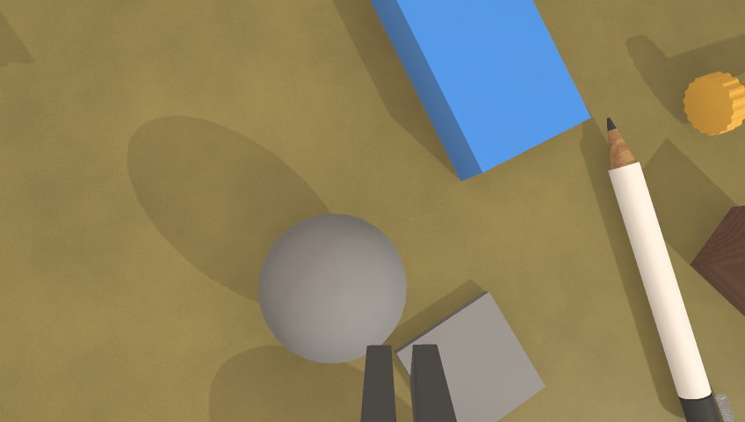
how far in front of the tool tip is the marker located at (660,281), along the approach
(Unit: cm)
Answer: The remaining forward travel before the fingers are even with the marker located at (660,281) is 9.3 cm.
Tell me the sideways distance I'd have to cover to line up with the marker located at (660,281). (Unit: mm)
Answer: Compared with the fingertips, the marker located at (660,281) sits off to the side by 128 mm right.
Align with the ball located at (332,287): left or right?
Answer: Relative to my fingers, the ball located at (332,287) is on my left.
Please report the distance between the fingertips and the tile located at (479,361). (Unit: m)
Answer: The tile located at (479,361) lies roughly 0.118 m from the fingertips.
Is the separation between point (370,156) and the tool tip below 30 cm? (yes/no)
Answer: Yes
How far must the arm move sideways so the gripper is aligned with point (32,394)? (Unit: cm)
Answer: In the left-right direction, point (32,394) is displaced from the claw by 14.0 cm left.
